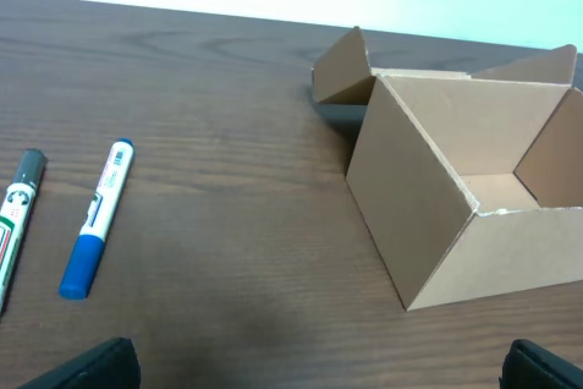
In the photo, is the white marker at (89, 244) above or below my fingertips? In the photo, the white marker at (89, 244) is above the fingertips.
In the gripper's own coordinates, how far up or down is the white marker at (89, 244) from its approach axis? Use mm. You'd move 47 mm down.
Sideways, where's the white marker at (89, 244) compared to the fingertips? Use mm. Should be 139 mm left.
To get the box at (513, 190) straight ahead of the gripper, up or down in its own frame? It's down.
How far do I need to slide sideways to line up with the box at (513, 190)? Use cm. Just about 19.2 cm right.
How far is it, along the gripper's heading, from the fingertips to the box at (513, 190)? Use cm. Around 28.9 cm to go.
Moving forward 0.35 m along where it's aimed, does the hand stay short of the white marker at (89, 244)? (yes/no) No.
